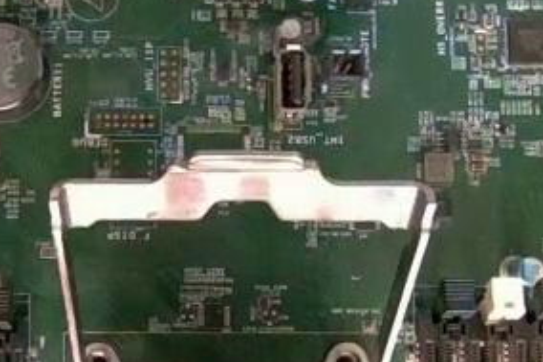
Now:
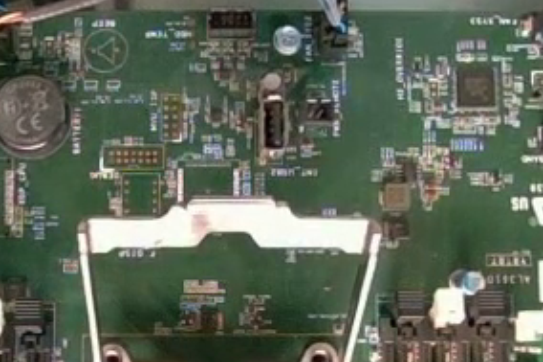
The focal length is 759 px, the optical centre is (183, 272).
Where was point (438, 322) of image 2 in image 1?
[492, 318]
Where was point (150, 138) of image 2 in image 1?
[144, 99]
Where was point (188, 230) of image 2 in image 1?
[191, 197]
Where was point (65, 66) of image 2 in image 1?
[45, 14]
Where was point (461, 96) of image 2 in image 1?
[513, 51]
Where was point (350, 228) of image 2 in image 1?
[395, 196]
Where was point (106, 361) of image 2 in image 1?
out of view
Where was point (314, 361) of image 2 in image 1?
out of view
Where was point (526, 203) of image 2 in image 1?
out of view
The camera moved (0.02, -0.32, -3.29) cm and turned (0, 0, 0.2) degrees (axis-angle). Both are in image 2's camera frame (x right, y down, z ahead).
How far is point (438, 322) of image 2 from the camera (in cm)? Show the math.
Match in image 1: (492, 318)
Lens distortion: small
Corrected for the turn = (492, 318) rotated by (0, 0, -0.2) degrees = (492, 317)
Disparity in x = 492 - 438 = 54 px
Pixels from centre = 492 - 183 = 309 px
Depth = (focal length * move right - pixels from centre * move ahead) / disparity = (759 * 0.02 - 309 * (-3.29)) / 54 = (15.18 - (-1016.61)) / 54 = 1031.79 / 54 = 19.1 cm
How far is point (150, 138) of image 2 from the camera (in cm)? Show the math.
Match in image 1: (144, 99)
Lens distortion: small
Corrected for the turn = (144, 99) rotated by (0, 0, -0.2) degrees = (143, 99)
Disparity in y = 99 - 138 = -39 px
Pixels from centre = 99 - 272 = -173 px
Depth = (focal length * move down - pixels from centre * move ahead) / disparity = (759 * (-0.32) - (-173) * (-3.29)) / (-39) = (-242.88 - 569.17) / (-39) = -812.05 / (-39) = 20.8 cm
